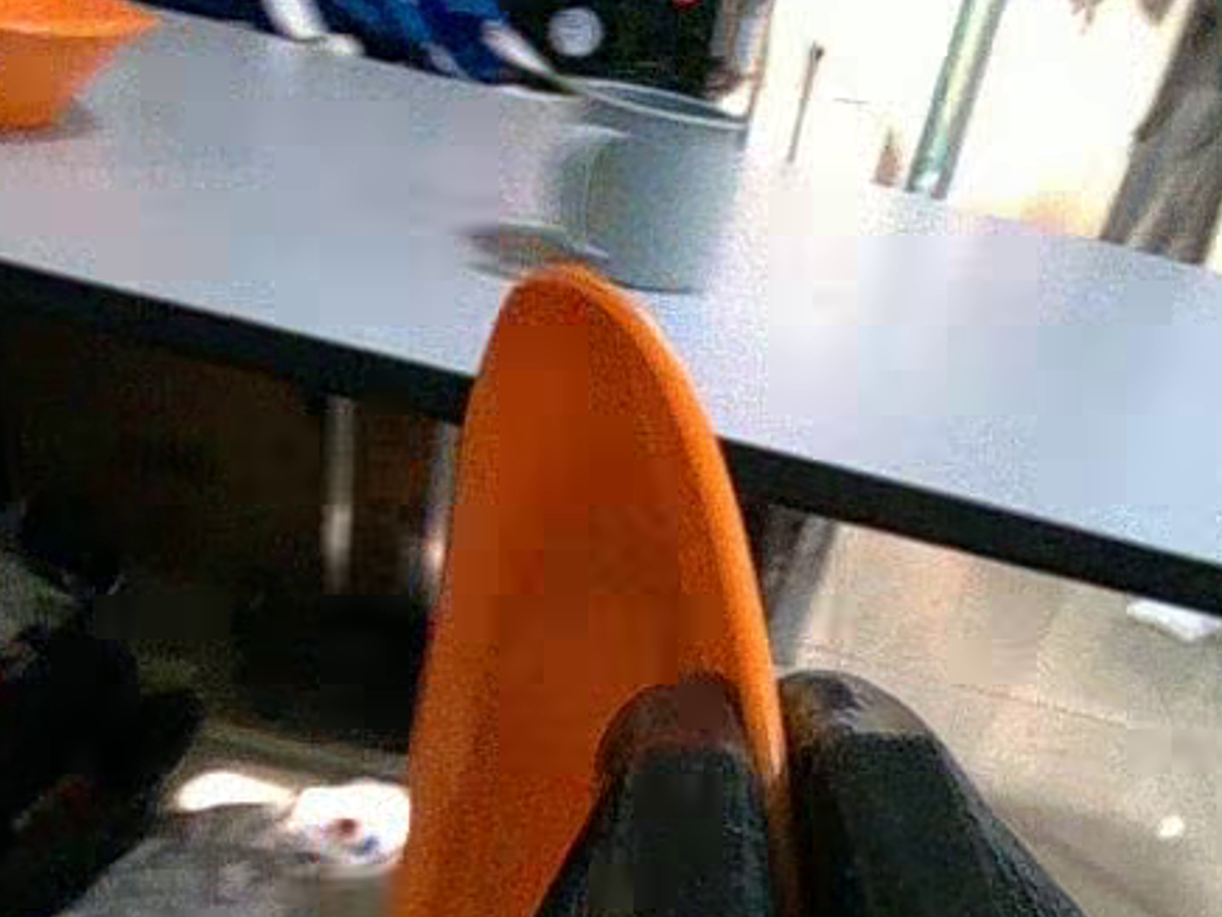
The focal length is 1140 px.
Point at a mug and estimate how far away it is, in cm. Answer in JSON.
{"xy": [651, 161], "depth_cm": 47.4}
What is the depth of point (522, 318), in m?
0.153
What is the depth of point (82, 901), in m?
0.944
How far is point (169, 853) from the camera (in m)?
1.000
